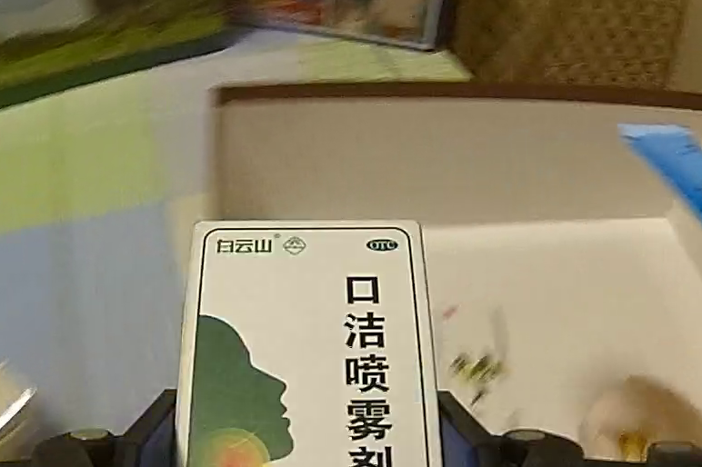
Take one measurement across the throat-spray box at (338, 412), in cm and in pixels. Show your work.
True span ≈ 5.3 cm
Edges: (177, 411), (437, 413)
Span in pixels = sqrt((437 - 177)^2 + (413 - 411)^2) = 260 px
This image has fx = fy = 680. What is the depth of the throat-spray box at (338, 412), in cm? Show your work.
Distance from the camera = focal length * true span / span in pixels = 680 * 5.3 / 260 = 13.9 cm
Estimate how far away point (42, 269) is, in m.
0.42
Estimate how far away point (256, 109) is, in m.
0.38
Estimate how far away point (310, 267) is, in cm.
15.6
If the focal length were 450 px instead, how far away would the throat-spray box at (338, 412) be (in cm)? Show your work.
Distance from the camera = focal length * true span / span in pixels = 450 * 5.3 / 260 = 9.2 cm
